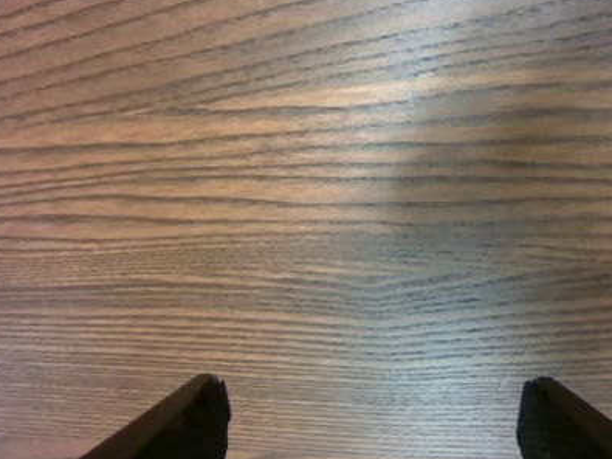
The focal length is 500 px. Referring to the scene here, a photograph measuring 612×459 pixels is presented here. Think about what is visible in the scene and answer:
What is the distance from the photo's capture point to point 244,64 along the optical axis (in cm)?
18.5

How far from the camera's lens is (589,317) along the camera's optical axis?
17.3 cm

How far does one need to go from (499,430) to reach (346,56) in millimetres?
160

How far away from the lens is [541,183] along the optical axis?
0.163 metres

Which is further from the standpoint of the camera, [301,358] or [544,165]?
[301,358]

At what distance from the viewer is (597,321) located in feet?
0.565

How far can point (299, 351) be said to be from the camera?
219 mm

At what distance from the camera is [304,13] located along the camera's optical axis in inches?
6.75

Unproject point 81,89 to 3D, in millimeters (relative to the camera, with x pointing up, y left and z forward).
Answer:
(56, 88, 211)

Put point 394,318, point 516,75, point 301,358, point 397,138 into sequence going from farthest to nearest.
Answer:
point 301,358, point 394,318, point 397,138, point 516,75

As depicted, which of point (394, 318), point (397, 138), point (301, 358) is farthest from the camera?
point (301, 358)

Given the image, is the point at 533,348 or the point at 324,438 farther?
the point at 324,438

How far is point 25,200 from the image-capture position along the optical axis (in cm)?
24.0

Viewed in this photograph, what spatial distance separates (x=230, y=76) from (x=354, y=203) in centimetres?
6.5

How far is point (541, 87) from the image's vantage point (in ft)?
0.504

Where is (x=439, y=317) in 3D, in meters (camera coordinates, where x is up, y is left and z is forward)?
(-0.034, -0.052, 0.193)

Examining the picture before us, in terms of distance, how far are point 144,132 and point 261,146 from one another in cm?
4.9

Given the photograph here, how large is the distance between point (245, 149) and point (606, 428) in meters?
0.157

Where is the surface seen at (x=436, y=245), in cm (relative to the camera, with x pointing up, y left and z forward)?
(-0.6, -4.9, 18.3)

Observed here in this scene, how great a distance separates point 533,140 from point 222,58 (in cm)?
11.4

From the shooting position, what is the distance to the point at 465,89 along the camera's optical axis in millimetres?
162

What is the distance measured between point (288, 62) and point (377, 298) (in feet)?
0.312

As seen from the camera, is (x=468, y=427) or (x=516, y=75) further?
(x=468, y=427)
